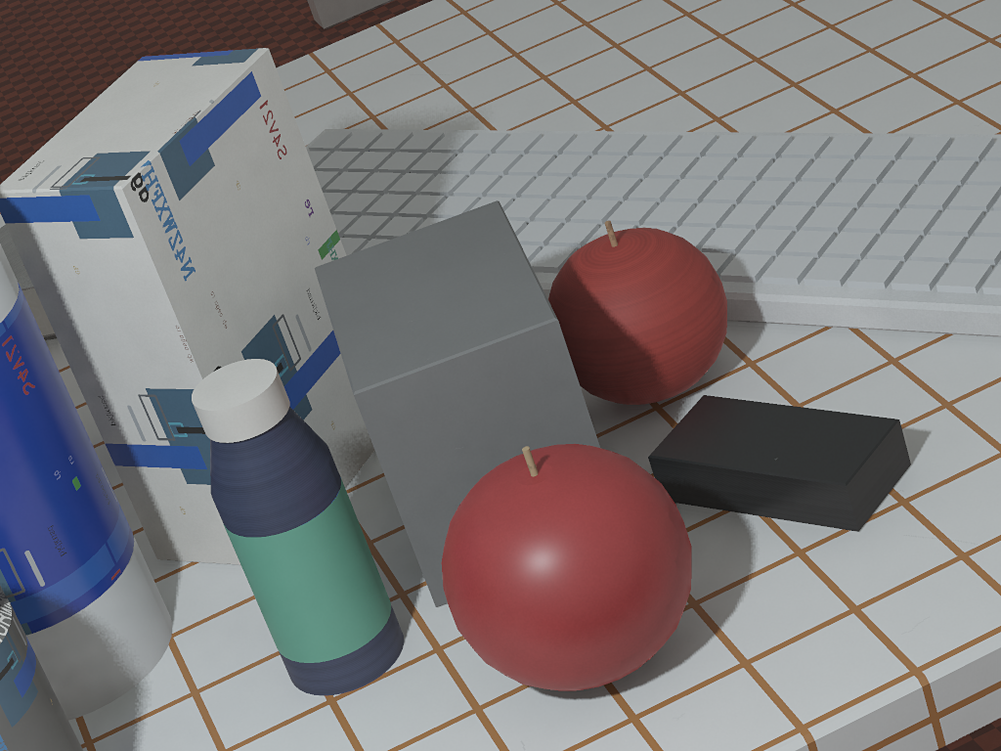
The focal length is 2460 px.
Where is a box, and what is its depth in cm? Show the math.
Pixel: (451, 365)
Edge pixels: (370, 439), (571, 361)
Apparent size = sqrt((571 - 370)^2 + (439 - 361)^2) = 216 px
Actual size: about 7.4 cm
Distance = focal length * actual size / apparent size = 2460 * 7.4 / 216 = 84.3 cm
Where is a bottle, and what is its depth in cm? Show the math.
Pixel: (295, 533)
Edge pixels: (226, 366), (359, 688)
Apparent size = sqrt((359 - 226)^2 + (688 - 366)^2) = 348 px
Actual size: about 12.3 cm
Distance = focal length * actual size / apparent size = 2460 * 12.3 / 348 = 86.9 cm
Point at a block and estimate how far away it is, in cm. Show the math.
Pixel: (782, 462)
Edge pixels: (657, 447), (900, 478)
Apparent size = sqrt((900 - 657)^2 + (478 - 447)^2) = 245 px
Actual size: about 8.8 cm
Distance = focal length * actual size / apparent size = 2460 * 8.8 / 245 = 88.4 cm
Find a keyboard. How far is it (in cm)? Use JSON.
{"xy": [721, 194], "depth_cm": 104.8}
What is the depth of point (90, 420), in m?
1.08
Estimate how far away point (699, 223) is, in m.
1.03
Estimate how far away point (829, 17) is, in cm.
120.8
